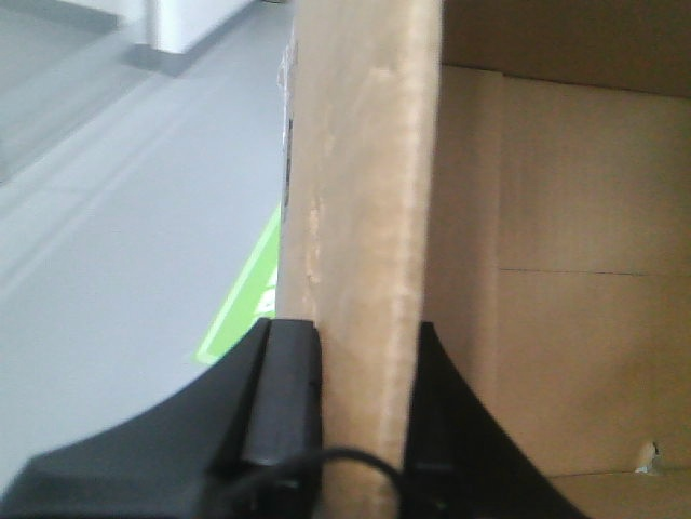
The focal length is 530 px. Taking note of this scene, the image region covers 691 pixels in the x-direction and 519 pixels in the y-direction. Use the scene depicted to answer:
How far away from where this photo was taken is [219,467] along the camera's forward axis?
6.4 centimetres

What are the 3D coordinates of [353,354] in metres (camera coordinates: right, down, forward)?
(0.003, 0.019, 0.085)

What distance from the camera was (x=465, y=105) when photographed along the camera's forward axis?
34.2 cm

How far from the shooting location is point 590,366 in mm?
349

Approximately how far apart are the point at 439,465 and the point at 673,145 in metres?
0.39

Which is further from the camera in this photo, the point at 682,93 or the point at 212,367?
the point at 682,93

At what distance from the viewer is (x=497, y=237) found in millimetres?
347

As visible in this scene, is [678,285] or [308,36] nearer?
[308,36]

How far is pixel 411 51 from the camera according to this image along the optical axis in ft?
0.27

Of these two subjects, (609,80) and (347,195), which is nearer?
(347,195)

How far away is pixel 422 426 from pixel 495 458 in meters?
0.01

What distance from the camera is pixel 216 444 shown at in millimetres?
68

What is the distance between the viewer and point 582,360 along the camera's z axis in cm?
34.8

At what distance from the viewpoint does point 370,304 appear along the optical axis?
0.08 metres

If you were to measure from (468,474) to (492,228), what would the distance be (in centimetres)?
29.2

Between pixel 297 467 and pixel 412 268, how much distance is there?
0.03 m

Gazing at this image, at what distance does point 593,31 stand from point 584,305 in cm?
16.9

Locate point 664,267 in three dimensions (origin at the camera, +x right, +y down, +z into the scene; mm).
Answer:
(227, 22, 368)

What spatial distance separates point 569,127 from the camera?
14.05 inches

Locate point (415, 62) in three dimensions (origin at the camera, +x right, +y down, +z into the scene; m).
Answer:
(0.013, -0.027, 0.083)

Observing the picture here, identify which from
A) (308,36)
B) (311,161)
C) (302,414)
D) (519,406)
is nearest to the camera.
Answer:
(302,414)

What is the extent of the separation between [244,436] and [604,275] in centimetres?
34.2

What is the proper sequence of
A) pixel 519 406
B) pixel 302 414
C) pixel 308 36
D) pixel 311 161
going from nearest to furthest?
1. pixel 302 414
2. pixel 311 161
3. pixel 308 36
4. pixel 519 406
